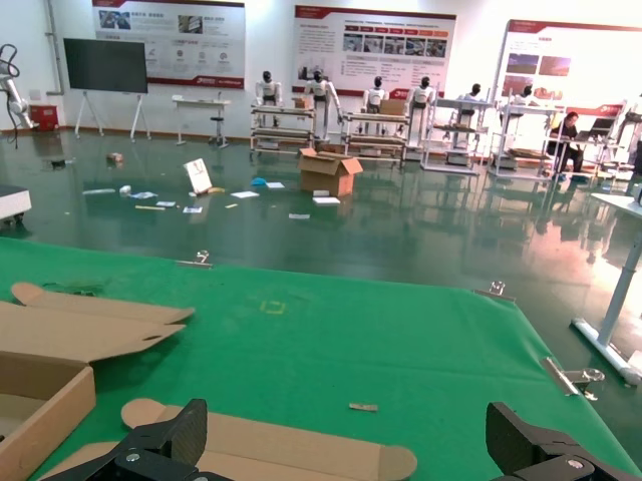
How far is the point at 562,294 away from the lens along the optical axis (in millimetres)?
2590

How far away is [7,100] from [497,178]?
5.466m

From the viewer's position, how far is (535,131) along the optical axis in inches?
224.84

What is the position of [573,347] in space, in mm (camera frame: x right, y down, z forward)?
(1308, 545, 2035)

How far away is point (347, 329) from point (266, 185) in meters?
4.128

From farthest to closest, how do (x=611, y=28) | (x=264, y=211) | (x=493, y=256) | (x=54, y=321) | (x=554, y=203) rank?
1. (x=611, y=28)
2. (x=554, y=203)
3. (x=264, y=211)
4. (x=493, y=256)
5. (x=54, y=321)

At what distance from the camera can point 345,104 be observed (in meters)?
6.074

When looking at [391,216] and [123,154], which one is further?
[123,154]

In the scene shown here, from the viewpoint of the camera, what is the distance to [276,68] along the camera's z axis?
6.004m

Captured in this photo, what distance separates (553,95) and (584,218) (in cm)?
231.0

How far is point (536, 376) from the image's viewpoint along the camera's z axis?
0.542 meters

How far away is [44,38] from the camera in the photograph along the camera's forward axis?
19.640 ft

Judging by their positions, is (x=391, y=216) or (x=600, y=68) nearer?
(x=391, y=216)

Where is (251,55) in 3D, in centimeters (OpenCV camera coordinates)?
(-109.9, -287.2, 598.0)

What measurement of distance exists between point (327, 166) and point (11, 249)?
390.2cm

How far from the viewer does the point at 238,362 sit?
52.9 centimetres

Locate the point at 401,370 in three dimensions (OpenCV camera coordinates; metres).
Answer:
(0.108, 0.174, 0.537)

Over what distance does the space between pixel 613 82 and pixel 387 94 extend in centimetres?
308.4

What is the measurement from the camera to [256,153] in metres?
6.136

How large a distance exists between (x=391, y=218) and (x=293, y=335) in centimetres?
328.0

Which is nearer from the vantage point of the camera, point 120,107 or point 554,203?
point 554,203

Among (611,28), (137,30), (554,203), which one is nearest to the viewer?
(554,203)

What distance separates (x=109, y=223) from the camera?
10.570 ft
